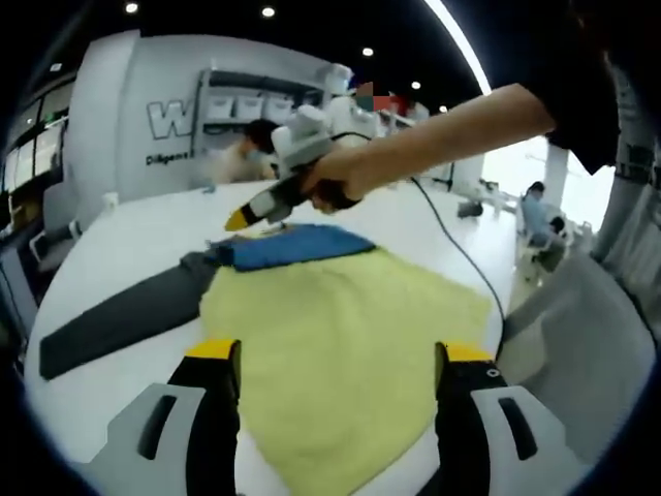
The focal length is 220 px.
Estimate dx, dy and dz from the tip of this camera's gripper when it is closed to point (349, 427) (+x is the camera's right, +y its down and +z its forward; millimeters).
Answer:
(13, 90, 6)

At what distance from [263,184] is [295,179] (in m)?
0.878

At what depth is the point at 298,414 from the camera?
137 mm

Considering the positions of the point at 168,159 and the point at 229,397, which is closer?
the point at 229,397

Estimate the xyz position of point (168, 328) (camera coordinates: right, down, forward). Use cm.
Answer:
(-19.1, 9.1, 18.5)

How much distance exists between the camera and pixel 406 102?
151.66 inches

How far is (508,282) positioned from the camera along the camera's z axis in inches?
14.27

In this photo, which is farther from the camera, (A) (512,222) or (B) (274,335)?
(A) (512,222)

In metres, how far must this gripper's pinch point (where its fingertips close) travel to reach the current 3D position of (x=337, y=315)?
0.133

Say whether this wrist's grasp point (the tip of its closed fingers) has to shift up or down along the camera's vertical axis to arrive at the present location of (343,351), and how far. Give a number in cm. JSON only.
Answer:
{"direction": "down", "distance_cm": 5.4}

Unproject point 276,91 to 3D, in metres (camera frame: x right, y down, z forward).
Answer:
(-0.796, -2.089, 2.314)

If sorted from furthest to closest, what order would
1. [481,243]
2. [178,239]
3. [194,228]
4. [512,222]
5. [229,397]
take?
[512,222] → [481,243] → [194,228] → [178,239] → [229,397]

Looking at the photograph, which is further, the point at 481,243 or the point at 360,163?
the point at 481,243

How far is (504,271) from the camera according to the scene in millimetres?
413

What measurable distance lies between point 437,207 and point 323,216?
0.651 m

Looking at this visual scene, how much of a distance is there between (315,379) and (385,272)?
22.8cm

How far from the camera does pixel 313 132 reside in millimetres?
229

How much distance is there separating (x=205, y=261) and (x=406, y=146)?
1.101 feet

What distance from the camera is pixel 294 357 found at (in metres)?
0.192

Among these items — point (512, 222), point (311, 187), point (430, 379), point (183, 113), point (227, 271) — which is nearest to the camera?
point (430, 379)

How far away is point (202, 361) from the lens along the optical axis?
77mm

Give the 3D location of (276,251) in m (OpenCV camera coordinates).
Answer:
(-0.103, 0.006, 0.372)

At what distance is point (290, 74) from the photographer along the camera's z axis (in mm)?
2401

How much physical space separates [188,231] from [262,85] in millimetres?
2577

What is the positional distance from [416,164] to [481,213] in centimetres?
89.9

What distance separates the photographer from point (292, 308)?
0.838ft

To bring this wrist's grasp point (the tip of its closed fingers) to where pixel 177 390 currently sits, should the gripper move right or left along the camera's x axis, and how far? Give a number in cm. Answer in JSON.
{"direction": "left", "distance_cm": 5.7}
